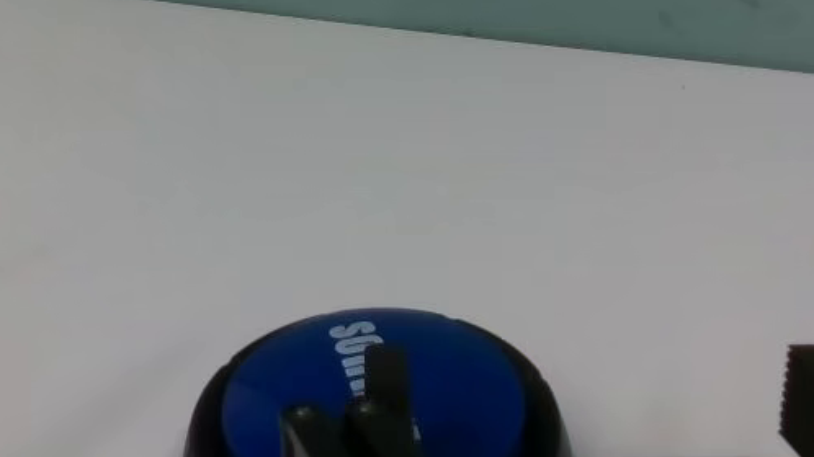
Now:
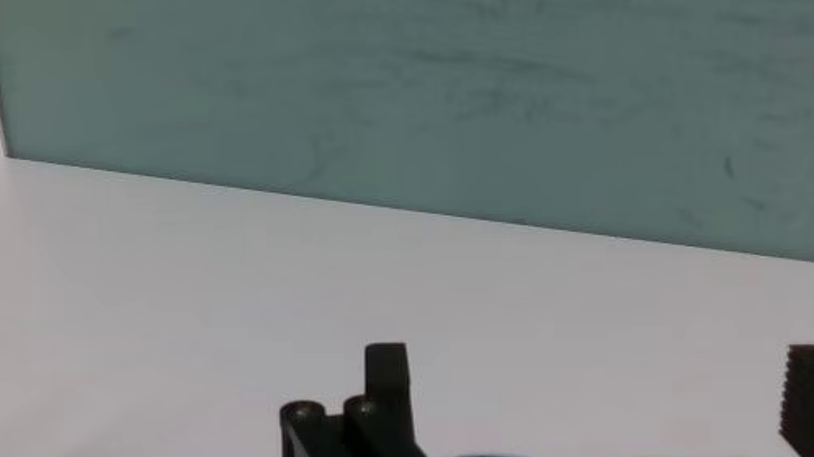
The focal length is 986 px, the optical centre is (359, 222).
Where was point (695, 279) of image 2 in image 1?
[671, 95]
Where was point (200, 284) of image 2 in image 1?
[80, 106]
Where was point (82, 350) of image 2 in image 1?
out of view
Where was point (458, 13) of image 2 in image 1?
out of view
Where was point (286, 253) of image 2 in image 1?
[190, 71]
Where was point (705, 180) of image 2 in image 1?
out of view
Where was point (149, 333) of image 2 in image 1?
[8, 161]
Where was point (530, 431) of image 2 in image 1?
[460, 272]
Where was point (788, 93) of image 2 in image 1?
out of view
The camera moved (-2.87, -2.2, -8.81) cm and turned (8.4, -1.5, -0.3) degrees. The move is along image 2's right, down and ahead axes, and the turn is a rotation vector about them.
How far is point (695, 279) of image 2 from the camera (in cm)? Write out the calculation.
Same point in image 1: (671, 95)
Lens distortion: small
Without the rotation = (671, 95) rotated by (-8.4, 1.5, 0.3) degrees = (697, 241)
Disparity in y = 241 - 279 = -38 px
Pixels from centre = 241 - 222 = 19 px
Depth = (focal length · move down - pixels from centre · move ahead) / disparity = (986 · (-2.2) - 19 · (-8.81)) / (-38) = (-2169.2 - (-167.39)) / (-38) = -2001.81 / (-38) = 52.7 cm
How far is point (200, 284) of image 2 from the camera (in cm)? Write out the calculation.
Same point in image 1: (80, 106)
Lens distortion: small
Without the rotation = (80, 106) rotated by (-8.4, 1.5, 0.3) degrees = (110, 250)
Disparity in x = 110 - 200 = -90 px
Pixels from centre = 110 - 359 = -249 px
Depth = (focal length · move right - pixels from centre · move ahead) / disparity = (986 · (-2.87) - (-249) · (-8.81)) / (-90) = (-2829.82 - 2193.69) / (-90) = -5023.51 / (-90) = 55.8 cm
